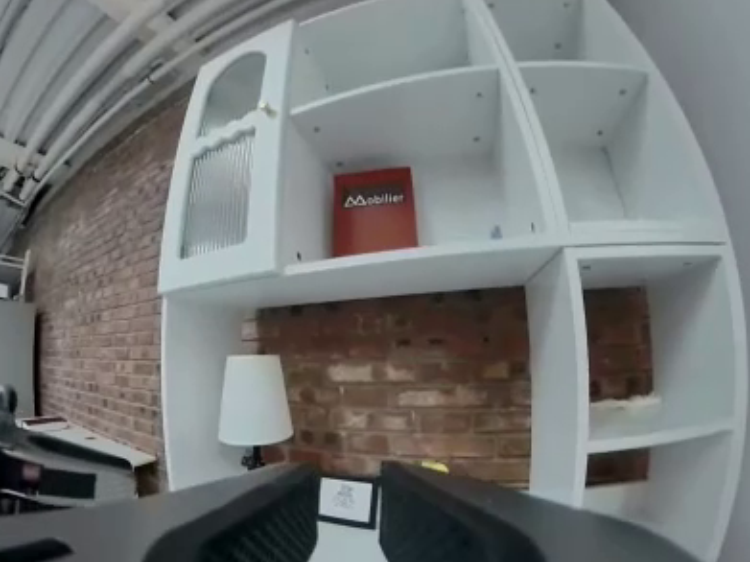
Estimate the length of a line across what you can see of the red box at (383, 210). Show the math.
True span ≈ 16.4 cm
Edge pixels: (334, 216), (412, 207)
Span in pixels = sqrt((412 - 334)^2 + (216 - 207)^2) = 79 px
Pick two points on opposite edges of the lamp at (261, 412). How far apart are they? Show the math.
True span ≈ 13.6 cm
Edge pixels: (221, 412), (288, 412)
Span in pixels = 288 - 221 = 67 px
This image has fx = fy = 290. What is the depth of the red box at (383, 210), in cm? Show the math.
Distance = focal length * true span / span in pixels = 290 * 16.4 / 79 = 60.2 cm
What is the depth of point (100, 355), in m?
1.143
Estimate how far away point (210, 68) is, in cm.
57.9
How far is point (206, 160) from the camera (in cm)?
52.9
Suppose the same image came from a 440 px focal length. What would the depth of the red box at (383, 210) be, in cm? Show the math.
Distance = focal length * true span / span in pixels = 440 * 16.4 / 79 = 91.3 cm
